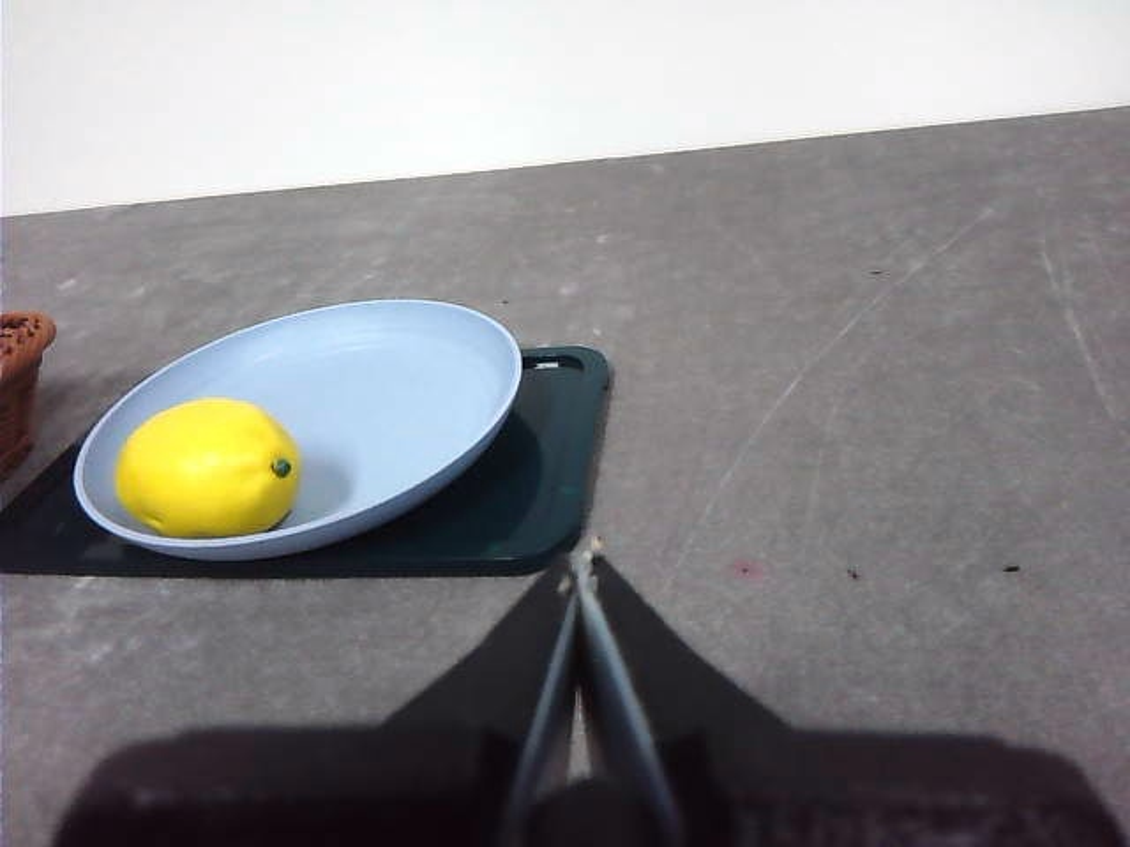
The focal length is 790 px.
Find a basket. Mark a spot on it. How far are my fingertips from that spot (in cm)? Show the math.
Where the fingertips would meet: at (585, 611), depth ≈ 12.3 cm
Basket: at (25, 330), depth ≈ 39.5 cm
Forward = object depth - fingertip depth = 39.5 - 12.3 = 27.2 cm
Right of the fingertips ≈ -27.4 cm
Down from the fingertips ≈ -7.4 cm
Distance = √(forward² + right² + down²) = √(27.2² + (-27.4)² + (-7.4)²) = 39.3 cm
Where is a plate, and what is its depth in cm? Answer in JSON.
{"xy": [391, 392], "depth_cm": 40.5}
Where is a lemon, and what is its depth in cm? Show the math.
Pixel: (209, 468)
Edges: (207, 397), (207, 535)
Apparent size = 535 - 397 = 138 px
True size ≈ 5.6 cm
Depth = focal length · true size / apparent size = 790 · 5.6 / 138 = 32.1 cm
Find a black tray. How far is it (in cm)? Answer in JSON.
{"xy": [512, 512], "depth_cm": 32.6}
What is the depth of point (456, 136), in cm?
72.6
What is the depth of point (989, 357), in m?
0.38
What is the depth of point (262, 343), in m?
0.43
